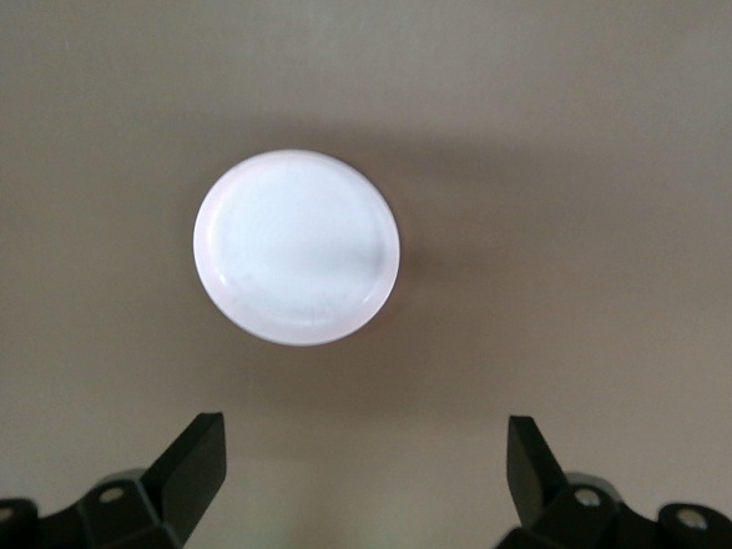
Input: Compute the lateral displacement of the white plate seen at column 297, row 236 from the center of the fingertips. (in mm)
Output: 84 millimetres to the left
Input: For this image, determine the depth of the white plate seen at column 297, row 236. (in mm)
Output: 450 millimetres
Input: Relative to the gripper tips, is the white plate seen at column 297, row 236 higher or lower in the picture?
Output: higher
